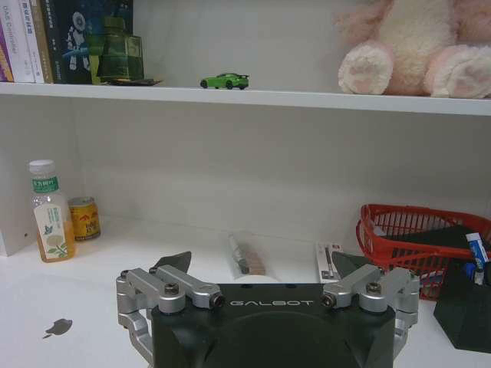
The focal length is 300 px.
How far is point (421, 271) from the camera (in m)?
0.507
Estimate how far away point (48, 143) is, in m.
0.693
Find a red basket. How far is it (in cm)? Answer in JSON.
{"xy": [426, 261], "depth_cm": 49.5}
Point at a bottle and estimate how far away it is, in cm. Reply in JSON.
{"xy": [51, 214], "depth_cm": 57.9}
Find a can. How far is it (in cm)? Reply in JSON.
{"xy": [84, 211], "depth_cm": 66.7}
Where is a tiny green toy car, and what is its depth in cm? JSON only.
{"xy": [227, 80], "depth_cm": 46.3}
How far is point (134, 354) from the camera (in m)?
0.400
